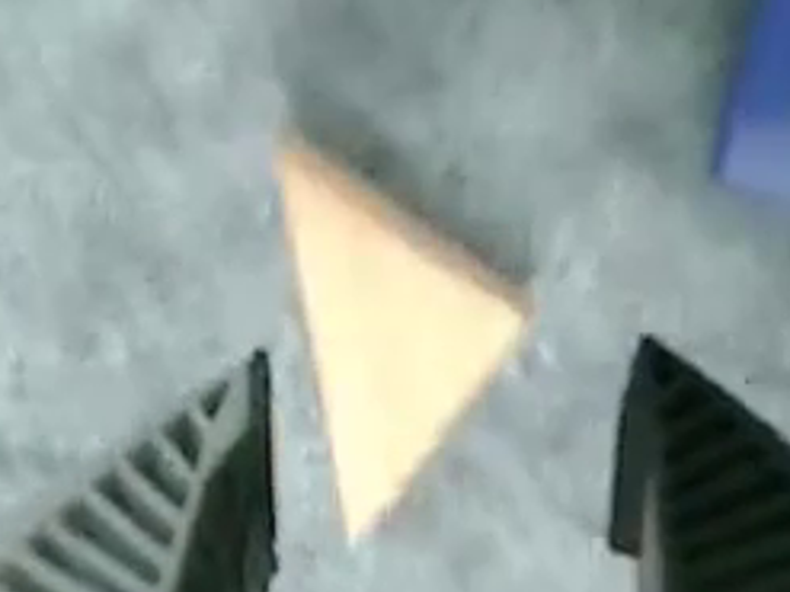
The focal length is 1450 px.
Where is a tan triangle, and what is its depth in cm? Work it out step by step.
Location: (414, 321)
Opposite edges: (312, 343), (525, 301)
Apparent size = sqrt((525 - 312)**2 + (343 - 301)**2) = 217 px
Actual size ~ 2.4 cm
Depth = focal length * actual size / apparent size = 1450 * 2.4 / 217 = 16.0 cm
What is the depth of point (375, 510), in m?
0.166
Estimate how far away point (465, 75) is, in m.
0.160
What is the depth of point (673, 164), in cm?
16.2
